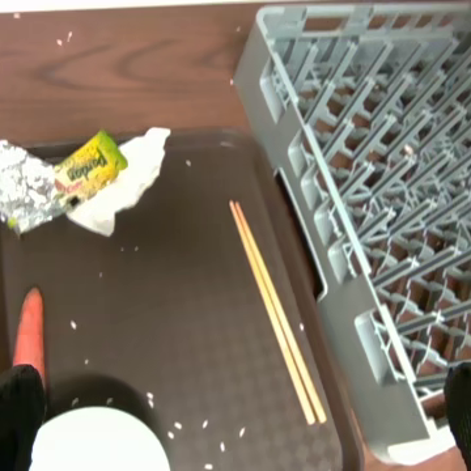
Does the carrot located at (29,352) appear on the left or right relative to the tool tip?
Left.

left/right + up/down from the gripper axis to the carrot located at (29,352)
Left: 18.0 centimeters / down: 16.9 centimeters.

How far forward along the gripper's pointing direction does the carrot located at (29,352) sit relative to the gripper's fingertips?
20.1 centimeters.

